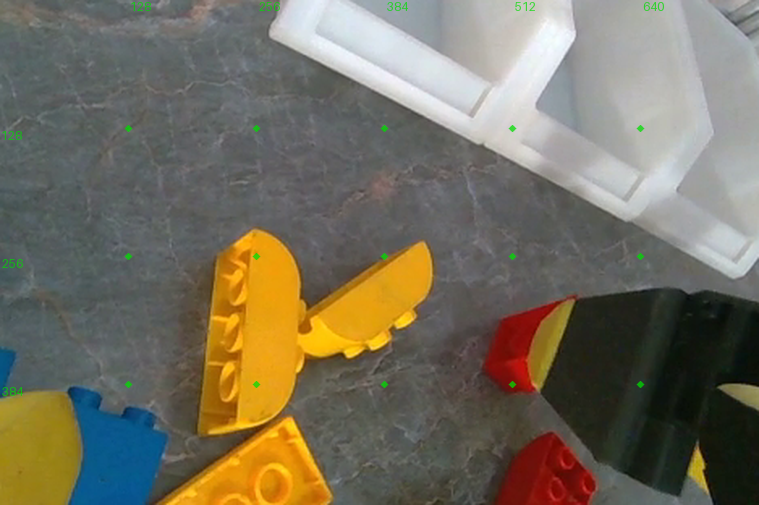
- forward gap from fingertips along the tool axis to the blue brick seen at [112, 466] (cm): 4
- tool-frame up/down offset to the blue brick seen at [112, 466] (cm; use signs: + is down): 6
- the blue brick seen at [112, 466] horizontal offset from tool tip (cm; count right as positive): -7
